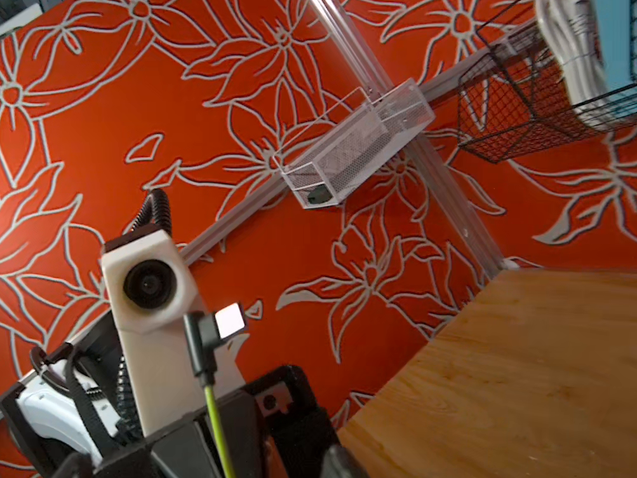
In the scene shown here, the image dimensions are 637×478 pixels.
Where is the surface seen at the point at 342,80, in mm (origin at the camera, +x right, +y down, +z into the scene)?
(41, -311, 929)

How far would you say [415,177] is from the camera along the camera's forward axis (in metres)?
0.993

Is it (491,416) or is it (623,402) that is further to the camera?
(491,416)

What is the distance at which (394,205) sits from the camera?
97.1 cm

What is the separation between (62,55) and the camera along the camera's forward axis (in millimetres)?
675

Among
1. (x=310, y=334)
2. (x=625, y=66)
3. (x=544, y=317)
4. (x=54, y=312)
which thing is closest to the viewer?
(x=625, y=66)

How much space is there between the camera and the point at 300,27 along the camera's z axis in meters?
0.889

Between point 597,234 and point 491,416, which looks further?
point 597,234

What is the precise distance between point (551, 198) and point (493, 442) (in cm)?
41.5

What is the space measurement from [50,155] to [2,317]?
277 millimetres

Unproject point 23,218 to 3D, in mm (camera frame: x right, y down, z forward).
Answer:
(-511, -32, 642)

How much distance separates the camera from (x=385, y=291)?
955 mm

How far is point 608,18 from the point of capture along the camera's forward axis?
0.533m

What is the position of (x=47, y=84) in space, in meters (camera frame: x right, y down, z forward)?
(-0.478, -0.259, 0.663)

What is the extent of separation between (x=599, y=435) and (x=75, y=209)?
30.97 inches

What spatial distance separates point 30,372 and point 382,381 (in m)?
0.682

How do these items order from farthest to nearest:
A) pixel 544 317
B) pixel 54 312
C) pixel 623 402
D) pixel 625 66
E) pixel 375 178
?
1. pixel 375 178
2. pixel 544 317
3. pixel 54 312
4. pixel 623 402
5. pixel 625 66

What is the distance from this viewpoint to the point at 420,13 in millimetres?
789

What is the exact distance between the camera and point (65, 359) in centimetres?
42.3

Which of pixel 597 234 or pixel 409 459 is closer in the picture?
pixel 409 459

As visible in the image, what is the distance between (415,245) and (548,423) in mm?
419

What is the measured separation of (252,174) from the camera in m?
0.835

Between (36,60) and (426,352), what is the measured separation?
0.886m
